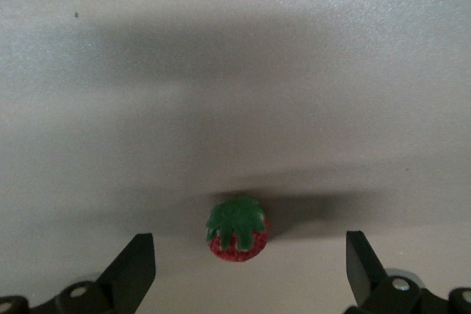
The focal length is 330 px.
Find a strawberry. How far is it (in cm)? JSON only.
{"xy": [237, 233], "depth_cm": 15.8}
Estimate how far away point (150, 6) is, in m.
0.148
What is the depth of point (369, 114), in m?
0.160
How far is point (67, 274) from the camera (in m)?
0.193
